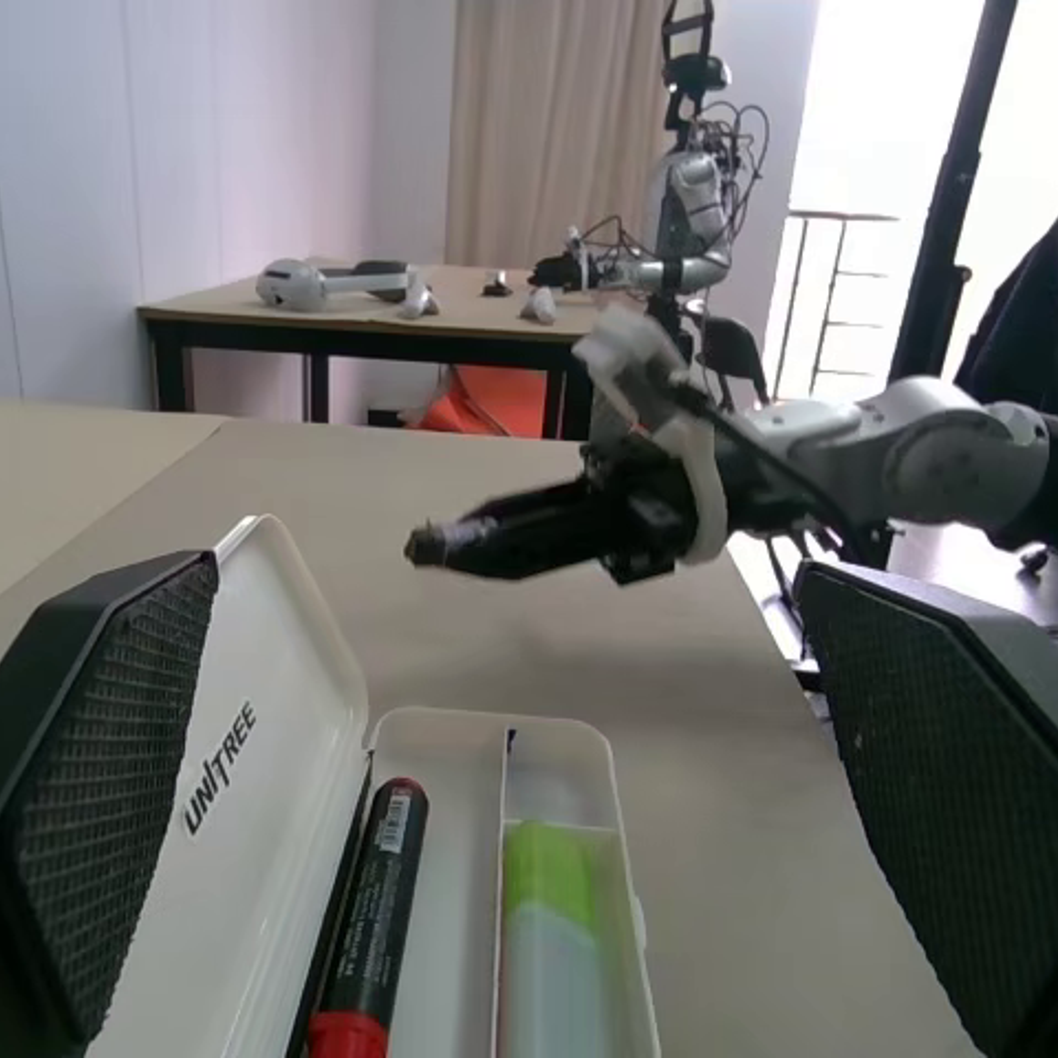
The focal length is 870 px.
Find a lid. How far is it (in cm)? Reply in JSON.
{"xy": [276, 759], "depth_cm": 27.0}
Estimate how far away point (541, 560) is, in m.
0.374
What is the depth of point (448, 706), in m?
0.364
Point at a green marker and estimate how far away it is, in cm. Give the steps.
Location: (554, 1003)
Edges: (503, 940), (596, 940)
Size in pixels = 596 - 503 = 93 px
Physical size ≈ 2.6 cm
Depth = focal length · physical size / size in pixels = 870 · 2.6 / 93 = 24.3 cm
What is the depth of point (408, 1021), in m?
0.226
